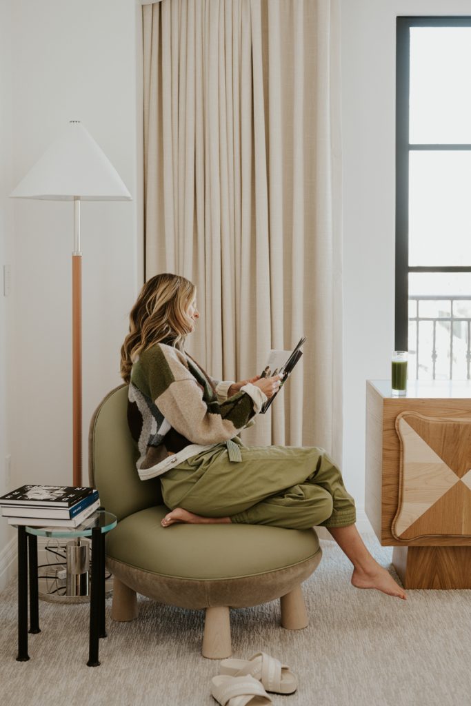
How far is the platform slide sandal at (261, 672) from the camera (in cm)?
194.3
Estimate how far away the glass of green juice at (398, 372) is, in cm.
257.6
